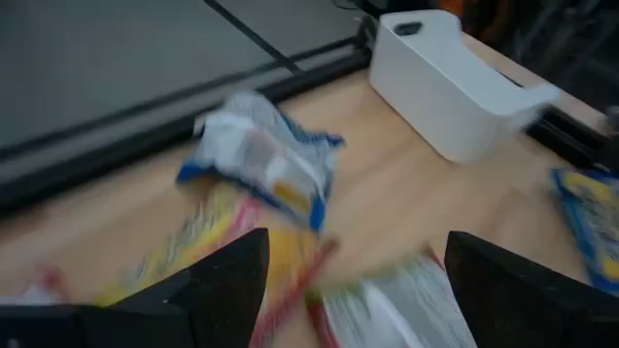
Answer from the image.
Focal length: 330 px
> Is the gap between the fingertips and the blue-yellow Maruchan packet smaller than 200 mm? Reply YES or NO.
NO
